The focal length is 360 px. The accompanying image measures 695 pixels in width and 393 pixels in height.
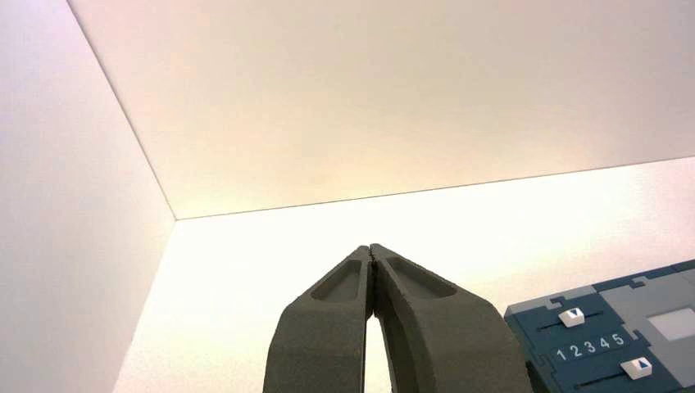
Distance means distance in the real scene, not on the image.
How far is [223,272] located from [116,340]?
150 mm

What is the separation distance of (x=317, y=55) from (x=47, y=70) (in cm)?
30.2

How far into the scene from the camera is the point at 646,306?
361 mm

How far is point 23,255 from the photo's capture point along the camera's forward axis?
13.18 inches

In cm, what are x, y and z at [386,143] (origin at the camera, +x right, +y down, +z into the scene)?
(6.3, -8.9, 56.3)

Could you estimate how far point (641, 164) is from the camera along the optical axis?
654 millimetres

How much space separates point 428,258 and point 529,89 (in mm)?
295

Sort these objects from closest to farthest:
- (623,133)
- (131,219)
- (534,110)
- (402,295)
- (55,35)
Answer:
(402,295), (55,35), (131,219), (534,110), (623,133)

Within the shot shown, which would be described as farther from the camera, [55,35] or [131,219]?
[131,219]

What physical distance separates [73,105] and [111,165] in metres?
0.09

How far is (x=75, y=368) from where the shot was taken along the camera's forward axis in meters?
0.38

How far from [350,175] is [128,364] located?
400 millimetres

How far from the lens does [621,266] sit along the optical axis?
496 mm

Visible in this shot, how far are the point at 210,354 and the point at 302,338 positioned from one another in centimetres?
42.1

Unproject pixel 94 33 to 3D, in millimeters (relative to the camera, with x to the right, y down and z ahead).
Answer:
(-309, -205, 431)

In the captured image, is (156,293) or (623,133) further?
(623,133)

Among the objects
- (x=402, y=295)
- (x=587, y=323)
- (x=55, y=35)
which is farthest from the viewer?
(x=55, y=35)

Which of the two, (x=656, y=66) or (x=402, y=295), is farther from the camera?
(x=656, y=66)

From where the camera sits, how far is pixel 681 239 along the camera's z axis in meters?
0.52

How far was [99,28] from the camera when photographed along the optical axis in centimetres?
42.9

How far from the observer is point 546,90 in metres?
0.53

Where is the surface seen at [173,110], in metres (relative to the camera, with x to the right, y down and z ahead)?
(-0.243, -0.124, 0.494)

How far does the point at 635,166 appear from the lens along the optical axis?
65.3 centimetres
